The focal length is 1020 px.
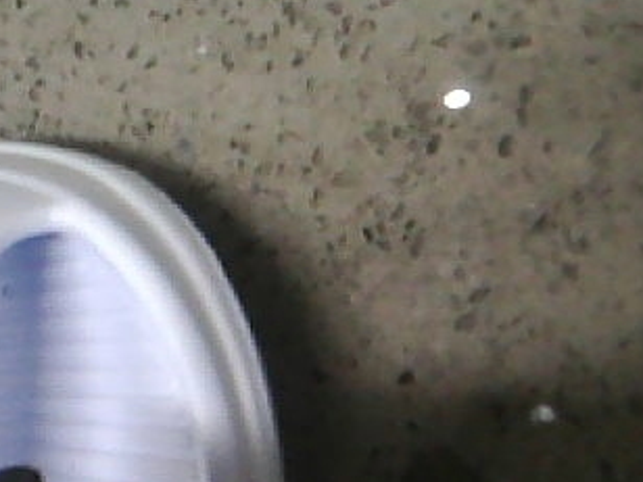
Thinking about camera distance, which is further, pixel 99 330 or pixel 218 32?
pixel 218 32

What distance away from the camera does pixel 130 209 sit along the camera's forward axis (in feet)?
0.486

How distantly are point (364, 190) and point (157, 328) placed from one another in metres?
0.039

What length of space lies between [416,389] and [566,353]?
2.2 cm

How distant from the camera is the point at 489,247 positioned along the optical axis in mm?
147

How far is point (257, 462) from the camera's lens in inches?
5.07

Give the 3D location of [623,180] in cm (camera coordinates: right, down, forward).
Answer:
(4.0, -0.8, 14.1)

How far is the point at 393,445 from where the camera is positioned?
0.486ft

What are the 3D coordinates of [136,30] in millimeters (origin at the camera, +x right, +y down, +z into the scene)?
(-33, -38, 181)

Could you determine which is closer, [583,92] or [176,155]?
[583,92]

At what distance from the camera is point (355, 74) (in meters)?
0.161

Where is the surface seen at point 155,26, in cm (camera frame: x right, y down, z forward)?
(-2.9, -3.8, 17.9)

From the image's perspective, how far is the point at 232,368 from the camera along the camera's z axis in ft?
0.435

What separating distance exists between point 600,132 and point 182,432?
70mm

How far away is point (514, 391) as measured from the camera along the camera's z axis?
0.142 metres

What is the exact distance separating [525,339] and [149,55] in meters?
0.082

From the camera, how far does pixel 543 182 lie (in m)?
0.145

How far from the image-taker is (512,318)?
144 mm

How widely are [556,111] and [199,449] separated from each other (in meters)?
0.068
